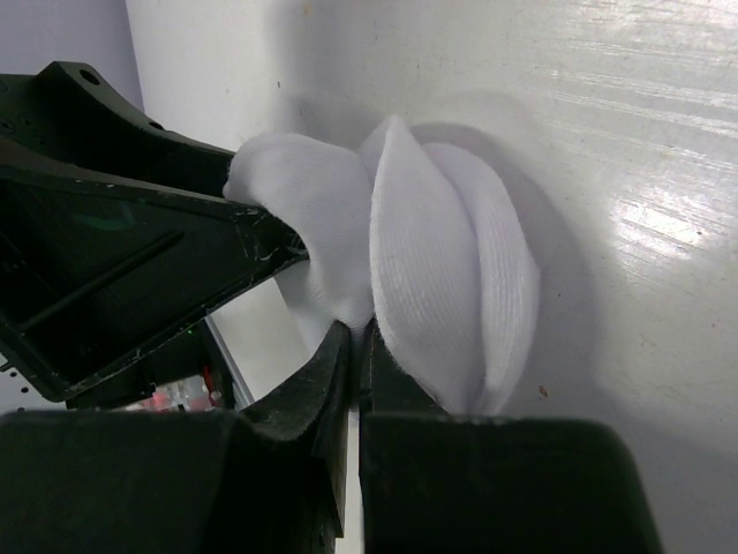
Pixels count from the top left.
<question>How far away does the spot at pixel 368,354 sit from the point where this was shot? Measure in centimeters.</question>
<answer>11.1 cm</answer>
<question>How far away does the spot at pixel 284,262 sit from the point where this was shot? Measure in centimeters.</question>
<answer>13.0 cm</answer>
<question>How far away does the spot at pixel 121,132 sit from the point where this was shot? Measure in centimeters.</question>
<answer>17.4 cm</answer>
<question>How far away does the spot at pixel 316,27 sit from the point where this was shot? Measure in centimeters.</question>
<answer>16.4 cm</answer>
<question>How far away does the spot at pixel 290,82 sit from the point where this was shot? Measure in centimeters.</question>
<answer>19.3 cm</answer>
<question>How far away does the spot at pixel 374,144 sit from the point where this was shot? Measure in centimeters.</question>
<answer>13.8 cm</answer>
